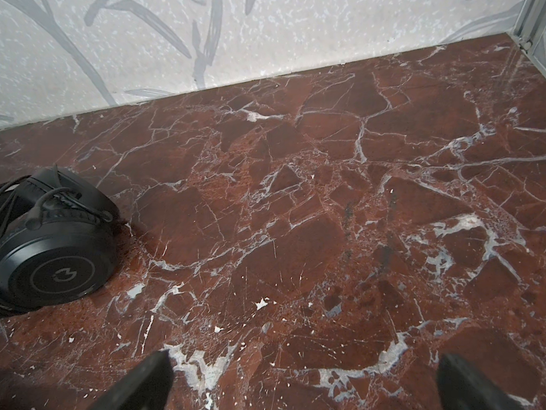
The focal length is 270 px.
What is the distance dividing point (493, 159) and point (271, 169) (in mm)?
282

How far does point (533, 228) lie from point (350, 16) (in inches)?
16.30

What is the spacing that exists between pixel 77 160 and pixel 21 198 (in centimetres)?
20.6

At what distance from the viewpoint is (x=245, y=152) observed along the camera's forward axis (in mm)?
419

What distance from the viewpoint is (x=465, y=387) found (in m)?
0.071

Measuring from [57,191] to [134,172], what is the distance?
5.37 inches

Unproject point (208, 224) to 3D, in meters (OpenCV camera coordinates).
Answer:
(-0.082, 0.024, 0.364)

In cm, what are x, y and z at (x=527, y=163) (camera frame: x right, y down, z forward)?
(30.0, -4.6, 29.1)

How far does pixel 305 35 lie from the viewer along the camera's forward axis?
493mm

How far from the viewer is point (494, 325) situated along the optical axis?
219mm

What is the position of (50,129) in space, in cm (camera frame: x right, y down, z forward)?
(-44.3, -14.1, 59.8)

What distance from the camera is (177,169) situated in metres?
0.437

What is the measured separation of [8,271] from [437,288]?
412 mm

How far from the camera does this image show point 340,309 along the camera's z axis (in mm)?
262

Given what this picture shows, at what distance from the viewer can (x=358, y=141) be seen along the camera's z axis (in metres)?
0.374

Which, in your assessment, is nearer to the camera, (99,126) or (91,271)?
(91,271)

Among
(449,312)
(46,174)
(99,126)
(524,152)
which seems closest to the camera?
(449,312)

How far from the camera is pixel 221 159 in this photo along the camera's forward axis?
1.393 feet

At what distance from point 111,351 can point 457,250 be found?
0.377 metres

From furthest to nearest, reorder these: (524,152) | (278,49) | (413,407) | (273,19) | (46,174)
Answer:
(278,49)
(273,19)
(46,174)
(524,152)
(413,407)

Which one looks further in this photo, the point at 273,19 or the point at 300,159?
the point at 273,19

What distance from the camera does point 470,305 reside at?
9.15 inches

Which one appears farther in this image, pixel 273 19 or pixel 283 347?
pixel 273 19
